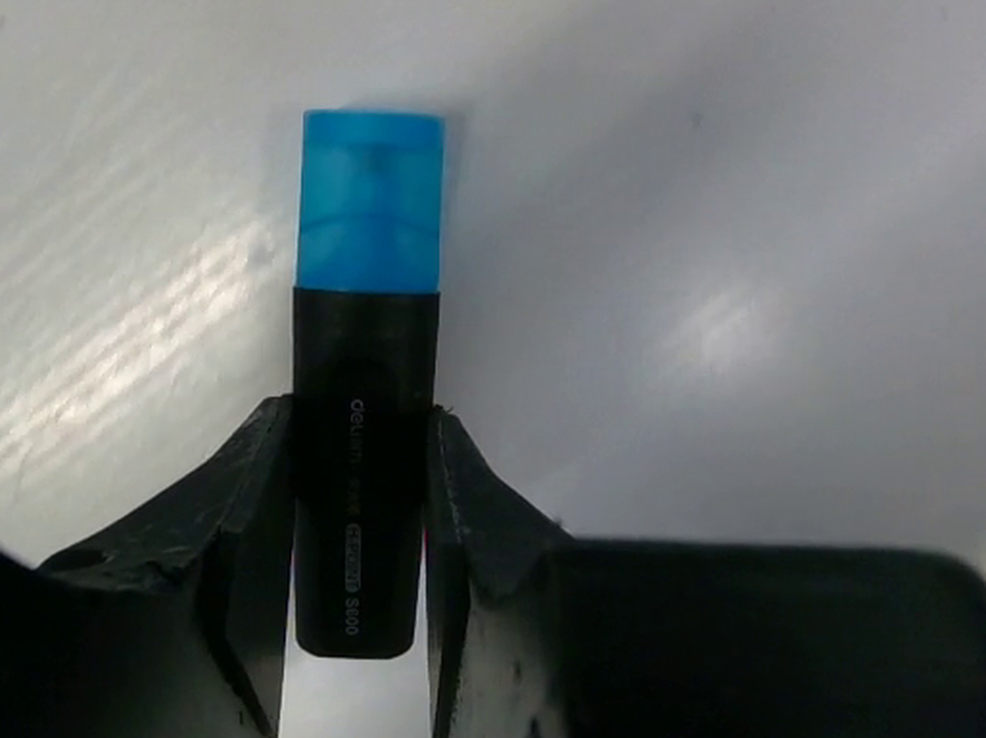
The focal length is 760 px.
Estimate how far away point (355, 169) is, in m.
0.13
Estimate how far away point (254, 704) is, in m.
0.10
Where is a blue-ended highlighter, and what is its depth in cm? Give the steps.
Location: (375, 163)
Endpoints: (354, 655), (373, 111)
Span in pixels = √((373 - 354)² + (655 - 111)²) = 544 px
Actual span ≈ 10.2 cm
Depth = focal length × actual span / span in pixels = 760 × 10.2 / 544 = 14.2 cm
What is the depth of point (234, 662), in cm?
8.8
